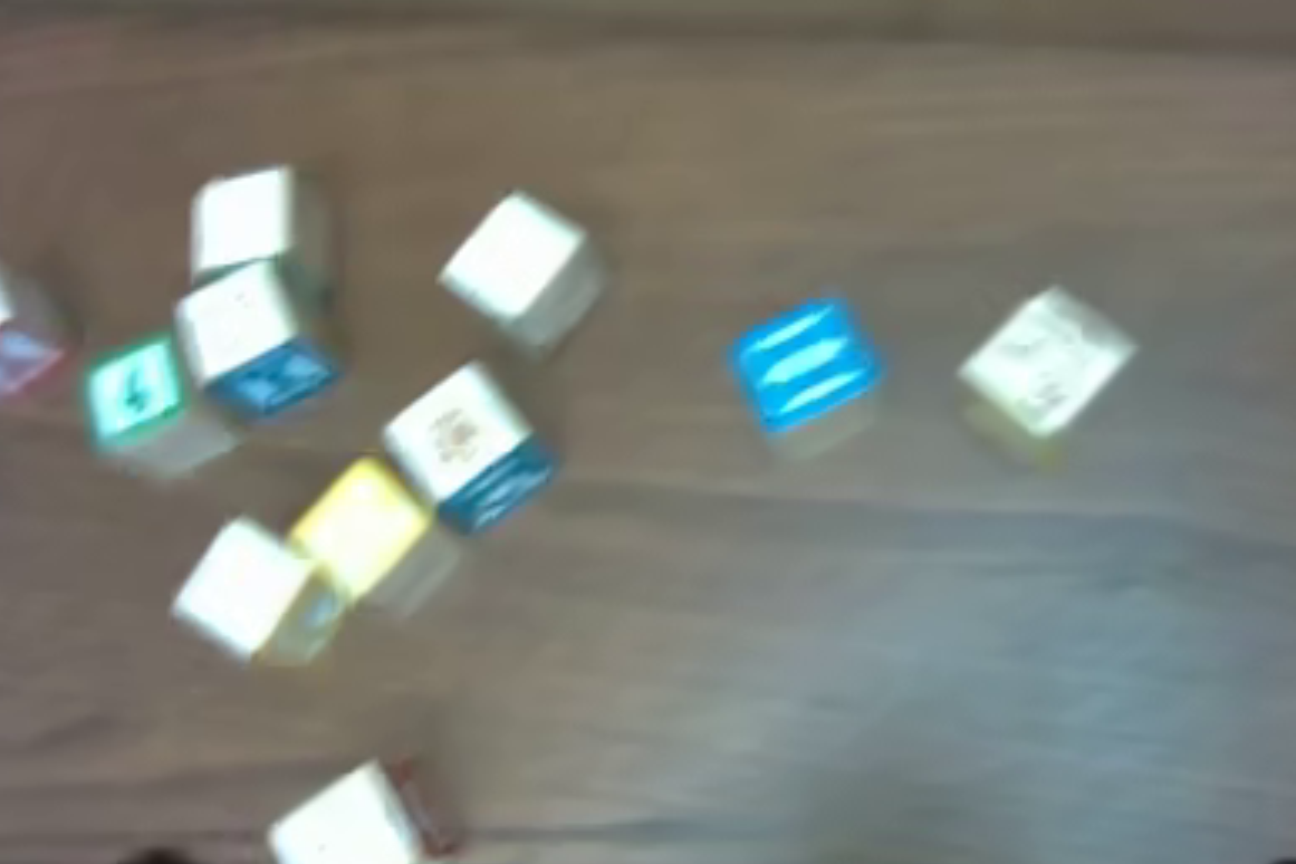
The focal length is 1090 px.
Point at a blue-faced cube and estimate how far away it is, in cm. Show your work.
Location: (802, 356)
Edge pixels: (752, 407), (871, 347)
Size in pixels = √((871 − 752)² + (407 − 347)²) = 133 px
True size ≈ 3.6 cm
Depth = focal length × true size ÷ size in pixels = 1090 × 3.6 ÷ 133 = 29.5 cm
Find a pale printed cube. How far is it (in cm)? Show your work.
Location: (527, 269)
Edge pixels: (477, 230), (583, 311)
Size in pixels = √((583 − 477)² + (311 − 230)²) = 133 px
True size ≈ 3.9 cm
Depth = focal length × true size ÷ size in pixels = 1090 × 3.9 ÷ 133 = 32.0 cm
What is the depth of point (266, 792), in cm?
31.8
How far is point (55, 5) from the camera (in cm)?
41.7
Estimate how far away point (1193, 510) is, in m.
0.296
